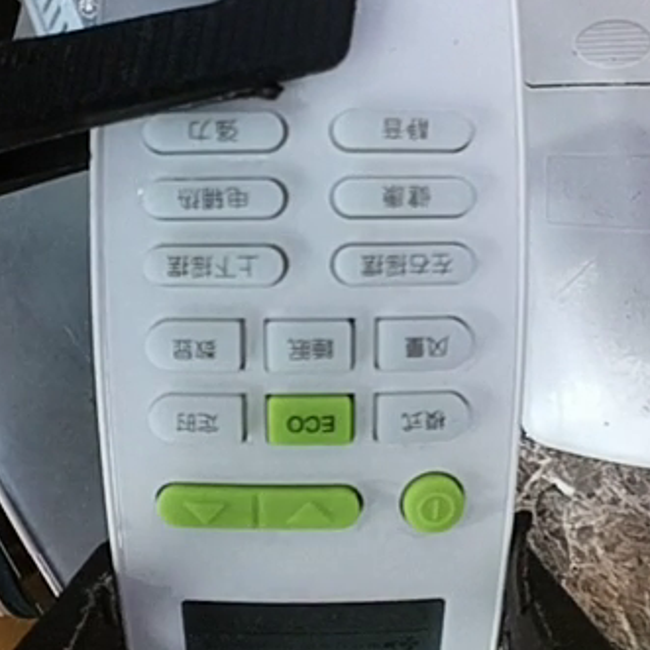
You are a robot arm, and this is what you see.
> From the camera's view, to catch the white remote control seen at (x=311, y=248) before it topples sideways into the white plastic remote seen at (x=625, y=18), put the support on its right or left side?
right
> The white plastic remote should sit in the middle of the final image. Adding canvas is not allowed, only trimming: which side, right or left?
left
> First claim: the white remote control is closer to the camera than the white plastic remote. Second claim: the white plastic remote is closer to the camera than the white remote control. Which should be accepted, the first claim or the second claim?
the first claim
> A gripper starting at the camera moves straight at a fixed speed. Which of the white remote control or the white plastic remote takes more time to reach?
the white plastic remote
